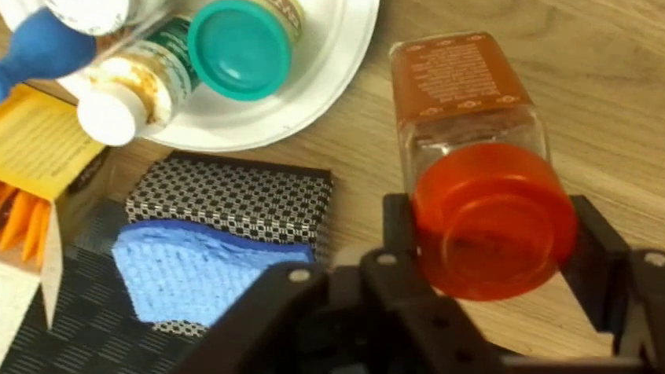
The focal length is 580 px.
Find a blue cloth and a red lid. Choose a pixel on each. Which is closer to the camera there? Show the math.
Blue cloth: pixel (189, 265), depth: about 32.2 cm
Red lid: pixel (490, 200), depth: about 14.0 cm
Compare the depths: 14.0 < 32.2
Closer to the camera: red lid
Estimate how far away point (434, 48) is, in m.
0.209
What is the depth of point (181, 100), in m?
0.285
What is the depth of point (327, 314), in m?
0.114
